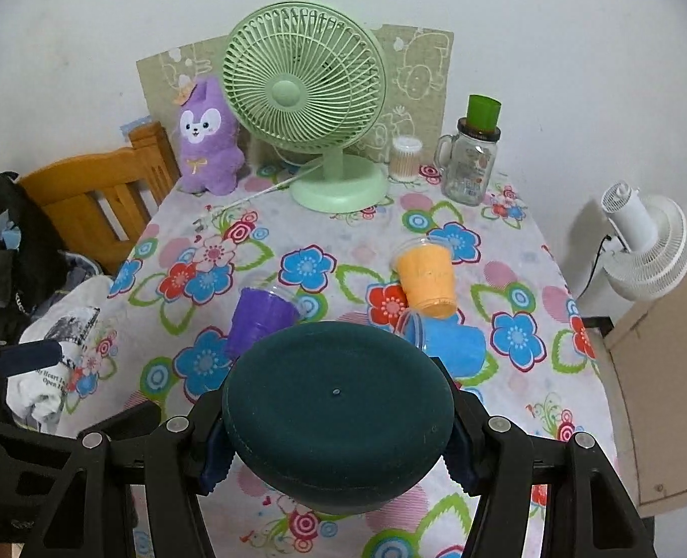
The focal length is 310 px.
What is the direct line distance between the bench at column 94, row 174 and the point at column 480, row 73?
~34.9 inches
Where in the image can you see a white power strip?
white power strip not visible
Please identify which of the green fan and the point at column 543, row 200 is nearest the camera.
the green fan
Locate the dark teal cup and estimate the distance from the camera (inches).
column 335, row 408, 2.8 inches
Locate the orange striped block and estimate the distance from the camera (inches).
no orange striped block visible
